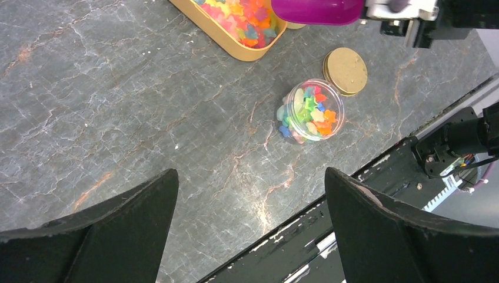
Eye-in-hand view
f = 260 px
Question: How wide is the jar seen at column 310, row 111, for grasping purposes?
Answer: 9.3 cm

Question: How far from the jar seen at column 310, row 111 is the gold lid seen at column 343, row 66?
Answer: 14.4 cm

Question: For the gold lid seen at column 343, row 66 and the jar seen at column 310, row 111, which is farther from the camera?
Answer: The gold lid

